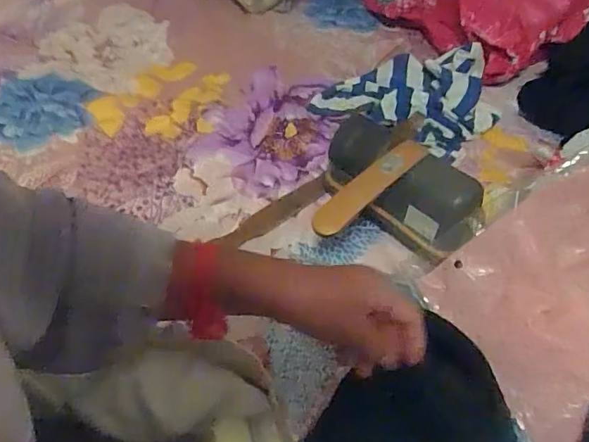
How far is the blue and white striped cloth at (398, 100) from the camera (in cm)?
77.5
